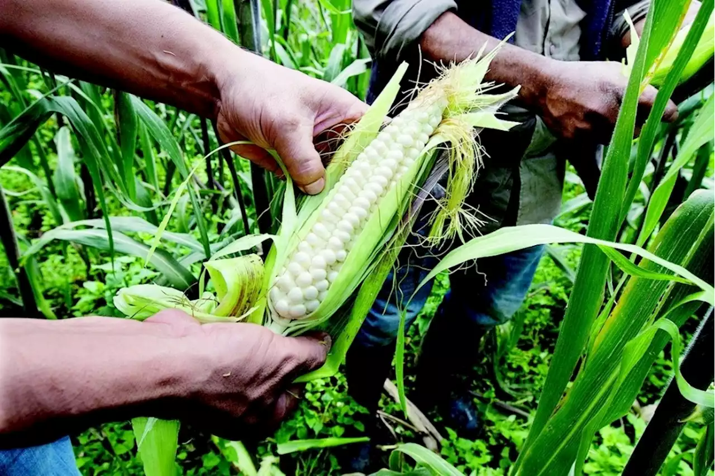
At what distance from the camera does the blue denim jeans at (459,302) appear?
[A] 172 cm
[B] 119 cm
B
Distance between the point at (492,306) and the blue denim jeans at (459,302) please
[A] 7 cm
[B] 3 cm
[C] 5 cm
A
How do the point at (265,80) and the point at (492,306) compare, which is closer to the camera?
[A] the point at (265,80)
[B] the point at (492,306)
A
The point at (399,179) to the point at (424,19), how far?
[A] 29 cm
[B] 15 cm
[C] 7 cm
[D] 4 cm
A
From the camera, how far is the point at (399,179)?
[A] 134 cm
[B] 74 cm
B
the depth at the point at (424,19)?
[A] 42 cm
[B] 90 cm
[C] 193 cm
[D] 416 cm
B
